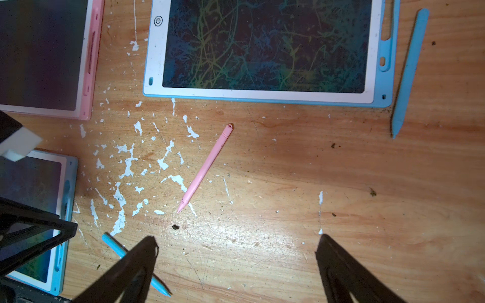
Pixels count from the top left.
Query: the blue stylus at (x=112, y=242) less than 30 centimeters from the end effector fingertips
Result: Yes
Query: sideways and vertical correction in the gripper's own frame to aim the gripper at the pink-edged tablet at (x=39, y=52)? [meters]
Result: 0.323 meters to the left / 0.095 meters up
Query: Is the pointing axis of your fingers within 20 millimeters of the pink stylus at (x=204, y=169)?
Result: No
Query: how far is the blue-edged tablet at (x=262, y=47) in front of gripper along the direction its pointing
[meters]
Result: Roughly 0.161 meters
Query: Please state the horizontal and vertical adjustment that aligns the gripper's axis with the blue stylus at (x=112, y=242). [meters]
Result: 0.171 meters to the left / 0.121 meters down
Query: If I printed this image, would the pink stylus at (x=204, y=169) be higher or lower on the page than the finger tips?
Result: Higher
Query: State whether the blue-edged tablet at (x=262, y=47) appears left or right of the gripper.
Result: Right
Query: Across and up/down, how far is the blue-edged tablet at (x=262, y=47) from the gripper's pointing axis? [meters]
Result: 0.026 meters to the right / 0.097 meters up
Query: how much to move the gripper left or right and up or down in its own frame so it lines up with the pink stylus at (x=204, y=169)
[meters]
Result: 0.041 meters to the left / 0.025 meters down
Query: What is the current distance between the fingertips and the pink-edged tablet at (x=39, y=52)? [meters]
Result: Roughly 0.415 meters
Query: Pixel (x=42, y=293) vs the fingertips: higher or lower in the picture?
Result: Lower
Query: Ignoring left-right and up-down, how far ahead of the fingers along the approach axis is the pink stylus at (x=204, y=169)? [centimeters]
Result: Roughly 11.0 centimeters
